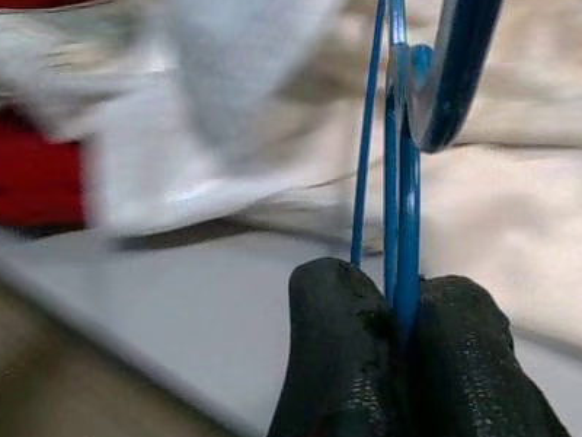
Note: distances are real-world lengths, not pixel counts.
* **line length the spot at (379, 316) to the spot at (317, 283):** 12 mm.
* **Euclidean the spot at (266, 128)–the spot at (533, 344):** 157 mm.
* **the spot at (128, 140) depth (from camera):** 266 mm.
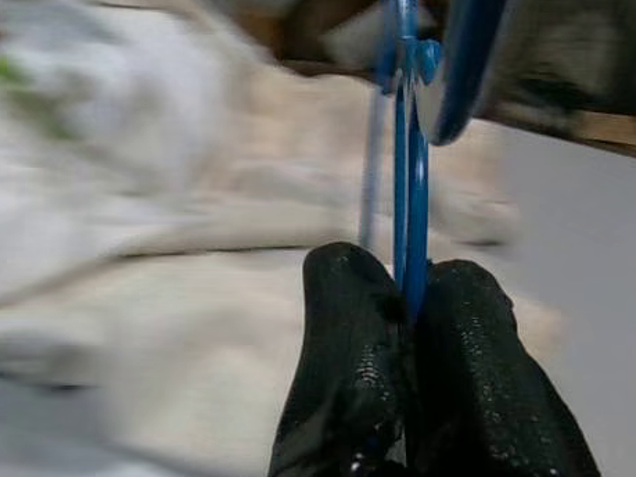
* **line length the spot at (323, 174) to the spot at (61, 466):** 255 mm.
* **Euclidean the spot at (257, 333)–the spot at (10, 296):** 107 mm.
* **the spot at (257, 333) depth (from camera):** 272 mm.
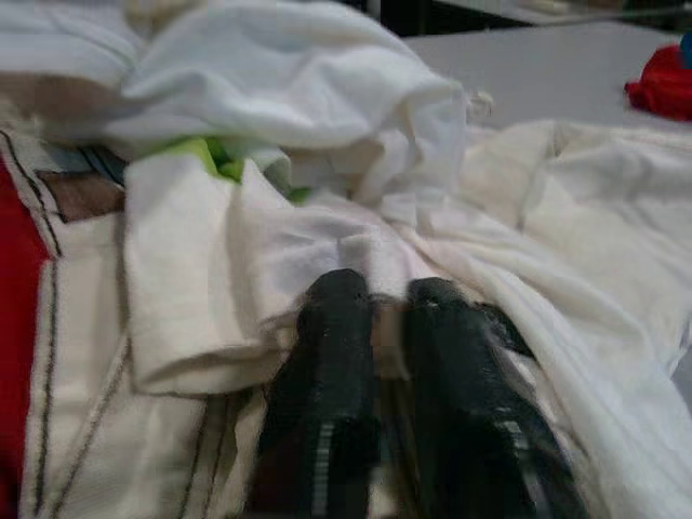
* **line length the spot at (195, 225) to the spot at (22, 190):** 66 mm.
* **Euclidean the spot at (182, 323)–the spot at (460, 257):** 103 mm.
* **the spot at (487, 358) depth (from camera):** 69 mm.
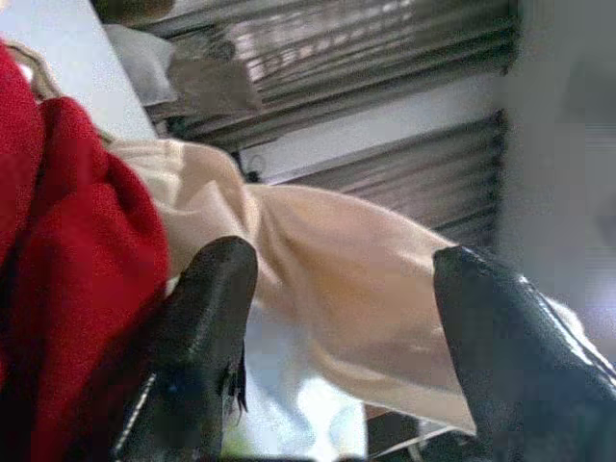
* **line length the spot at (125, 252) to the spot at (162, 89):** 1062 mm.
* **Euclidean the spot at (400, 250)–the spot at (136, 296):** 72 mm.
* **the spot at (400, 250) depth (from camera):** 114 mm.
